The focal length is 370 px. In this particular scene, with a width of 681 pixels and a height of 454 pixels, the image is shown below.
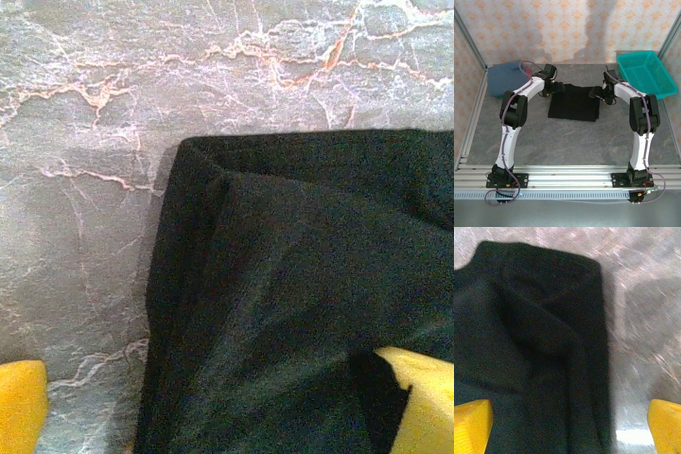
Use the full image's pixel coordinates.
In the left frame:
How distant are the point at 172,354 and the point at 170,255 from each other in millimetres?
25

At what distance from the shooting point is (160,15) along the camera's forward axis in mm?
92

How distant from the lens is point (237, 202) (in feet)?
0.298

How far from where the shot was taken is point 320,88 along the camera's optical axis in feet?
0.358

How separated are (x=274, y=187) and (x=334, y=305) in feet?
0.126

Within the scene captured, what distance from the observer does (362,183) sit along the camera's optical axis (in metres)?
0.118

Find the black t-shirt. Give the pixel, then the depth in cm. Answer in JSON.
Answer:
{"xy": [305, 303], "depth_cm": 10.6}

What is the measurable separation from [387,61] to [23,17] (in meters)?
0.101

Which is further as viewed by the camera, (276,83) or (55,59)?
(276,83)

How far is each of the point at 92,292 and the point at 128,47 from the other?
0.062 metres

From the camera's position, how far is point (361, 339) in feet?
0.354

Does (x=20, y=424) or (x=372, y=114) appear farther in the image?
(x=372, y=114)

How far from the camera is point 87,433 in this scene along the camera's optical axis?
0.310 feet

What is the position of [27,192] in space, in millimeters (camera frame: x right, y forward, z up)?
(-48, 85, 8)

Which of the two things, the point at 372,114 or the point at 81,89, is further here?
the point at 372,114

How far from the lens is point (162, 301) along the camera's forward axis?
0.096 metres

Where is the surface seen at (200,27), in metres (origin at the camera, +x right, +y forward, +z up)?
(-0.007, 0.095, 0.052)

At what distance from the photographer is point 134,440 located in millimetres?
98
